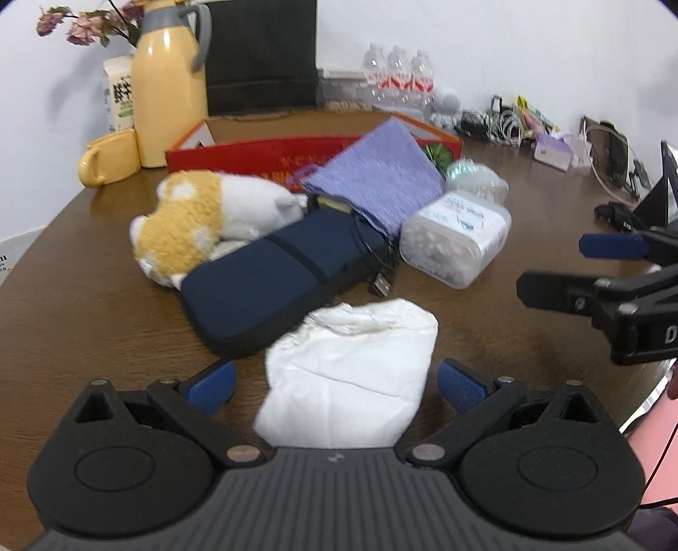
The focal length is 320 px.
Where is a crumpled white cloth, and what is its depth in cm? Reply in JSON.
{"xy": [352, 381], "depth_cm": 14.7}
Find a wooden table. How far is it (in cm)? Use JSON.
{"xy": [85, 305], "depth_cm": 19.2}
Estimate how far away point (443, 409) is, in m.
0.145
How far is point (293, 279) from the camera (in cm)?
18.1
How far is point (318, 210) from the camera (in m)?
0.256
